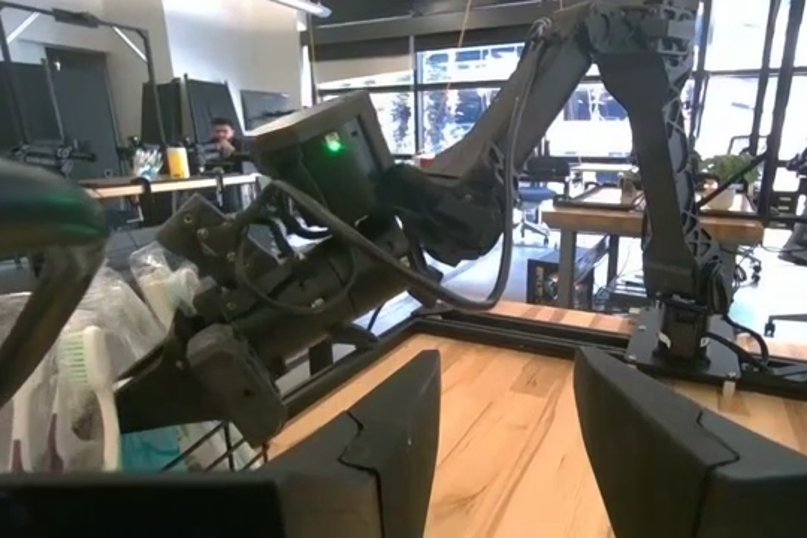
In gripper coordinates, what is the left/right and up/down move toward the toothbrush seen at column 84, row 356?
20.4 centimetres to the left, 6.7 centimetres down
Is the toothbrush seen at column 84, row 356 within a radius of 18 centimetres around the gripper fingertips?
no
